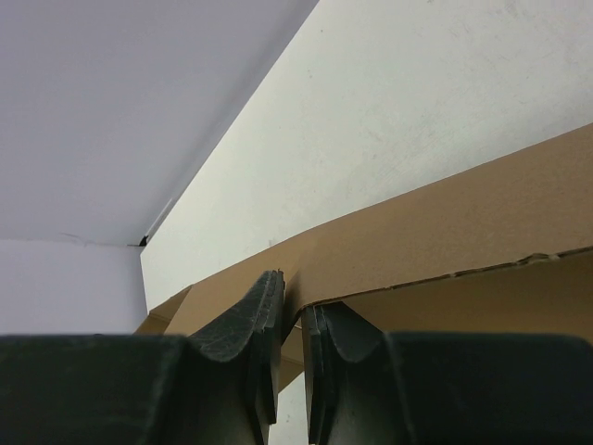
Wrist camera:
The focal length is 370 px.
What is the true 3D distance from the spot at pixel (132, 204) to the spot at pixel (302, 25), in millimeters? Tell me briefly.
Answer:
I'd say 552 mm.
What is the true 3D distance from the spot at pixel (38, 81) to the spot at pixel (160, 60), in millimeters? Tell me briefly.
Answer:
I'd say 176 mm.
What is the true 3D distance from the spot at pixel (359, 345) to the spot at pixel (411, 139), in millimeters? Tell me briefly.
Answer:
I'd say 338 mm.
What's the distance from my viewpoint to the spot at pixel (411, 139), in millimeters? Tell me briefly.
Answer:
Roughly 376 mm.
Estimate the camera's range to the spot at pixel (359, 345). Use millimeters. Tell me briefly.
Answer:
75 mm or so.
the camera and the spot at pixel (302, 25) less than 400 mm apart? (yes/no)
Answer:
no
